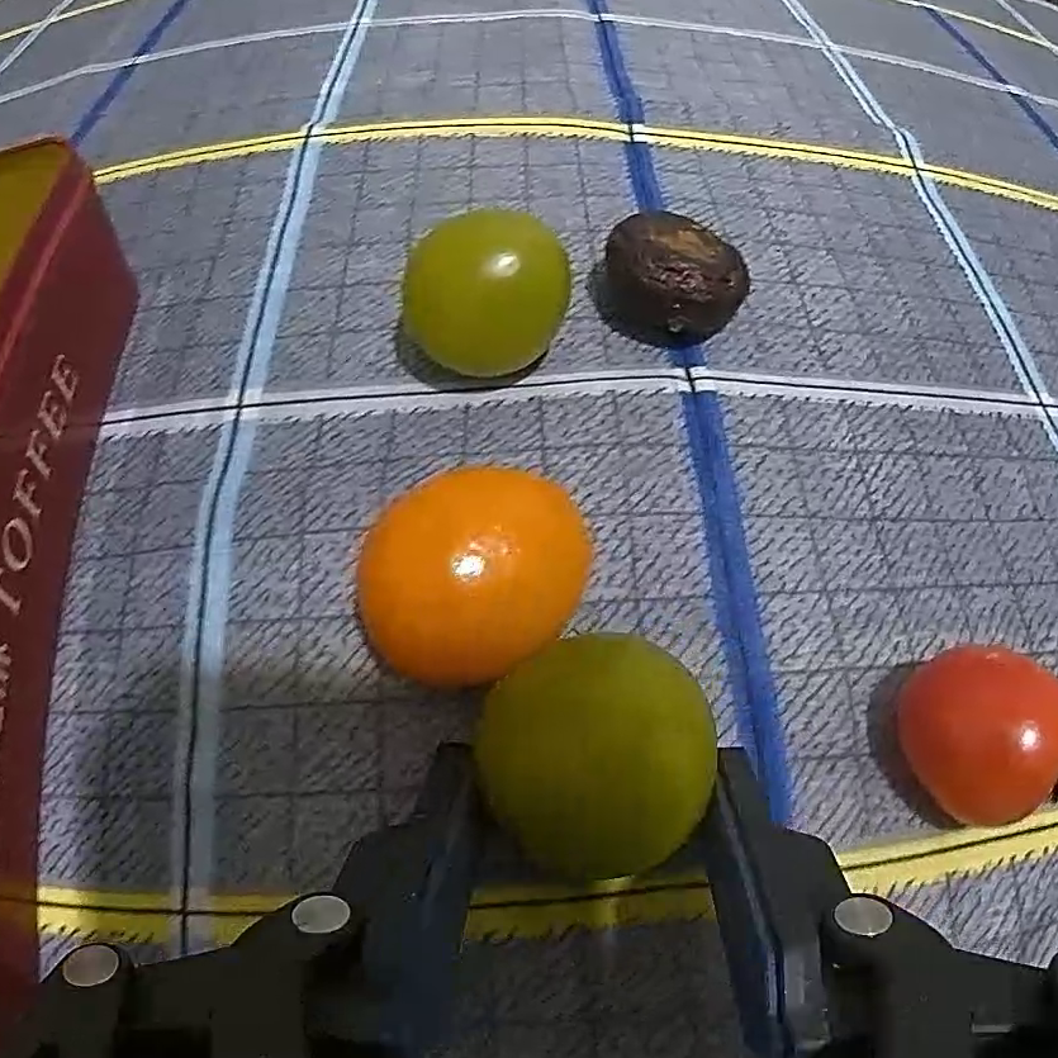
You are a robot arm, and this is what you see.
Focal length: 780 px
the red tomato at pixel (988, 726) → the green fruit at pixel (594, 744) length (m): 0.07
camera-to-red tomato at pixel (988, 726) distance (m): 0.12
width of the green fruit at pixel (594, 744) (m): 0.03
